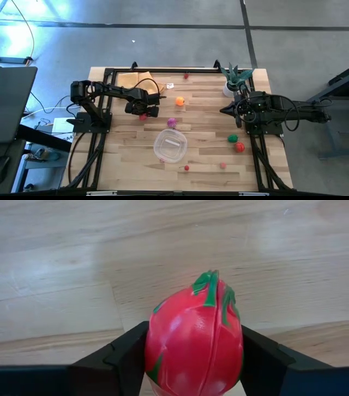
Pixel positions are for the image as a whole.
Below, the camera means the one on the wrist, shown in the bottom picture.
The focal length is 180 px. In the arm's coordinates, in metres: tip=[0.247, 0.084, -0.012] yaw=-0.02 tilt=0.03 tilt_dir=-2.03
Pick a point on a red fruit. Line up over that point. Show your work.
Red fruit: pixel (195, 343)
Where the gripper would land: (192, 330)
Error right in the picture ≈ -0.001 m
Error up in the picture ≈ 0.015 m (measured in the arm's xy plane; from this camera angle, the point appears below the landing spot)
Picture right, in the arm's axes = (cos(yaw), sin(yaw)) = (cos(-0.02), sin(-0.02)) = (1.000, -0.020)
Picture up, in the arm's axes = (-sin(yaw), cos(yaw)) = (0.020, 1.000)
Move = error right × picture right + error up × picture up = -0.001 × (1.000, -0.020) + 0.015 × (0.020, 1.000) = (-0.001, 0.015) m
Goal = tip + move = (0.247, 0.084) + (-0.001, 0.015) = (0.246, 0.099) m
Length of the move = √((-0.001)² + 0.015²) = 0.015 m
Lined up before moving (within 0.02 m)? 0.015 < 0.02, so yes
